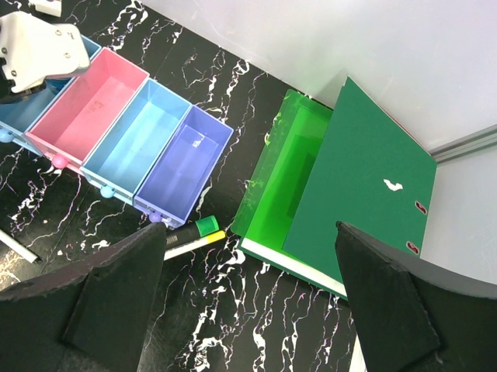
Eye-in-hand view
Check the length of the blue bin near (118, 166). About 7.1 inches.
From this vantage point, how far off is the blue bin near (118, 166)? About 18.4 inches.
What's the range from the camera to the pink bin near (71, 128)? About 18.0 inches.
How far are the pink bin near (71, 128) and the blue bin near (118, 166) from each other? About 3.5 inches.
